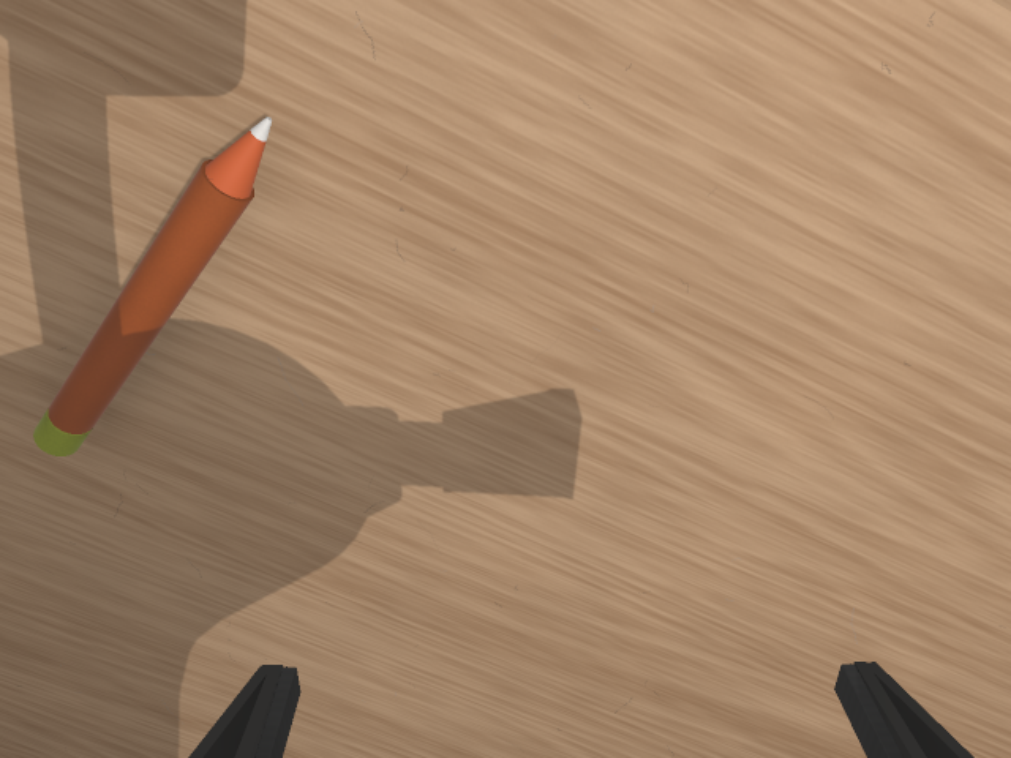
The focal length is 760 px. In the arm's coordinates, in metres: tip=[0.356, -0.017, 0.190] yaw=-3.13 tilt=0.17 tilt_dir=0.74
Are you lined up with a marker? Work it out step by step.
Marker: at (154, 291)
Where the gripper would land: (590, 292)
Error right in the picture ~ -0.117 m
Error up in the picture ~ 0.000 m
Picture right, in the arm's axes = (cos(yaw), sin(yaw)) = (cos(-3.13), sin(-3.13)) = (-1.000, -0.012)
Picture up, in the arm's axes = (-sin(yaw), cos(yaw)) = (0.012, -1.000)
Move = error right * picture right + error up * picture up = -0.117 * (-1.000, -0.012) + 0.000 * (0.012, -1.000) = (0.117, 0.001) m
Target = tip + move = (0.356, -0.017) + (0.117, 0.001) = (0.473, -0.016) m
Distance to move = sqrt(0.117**2 + 0.001**2) = 0.117 m
Lined up (within 0.02 m)? 0.117 >= 0.02, so no
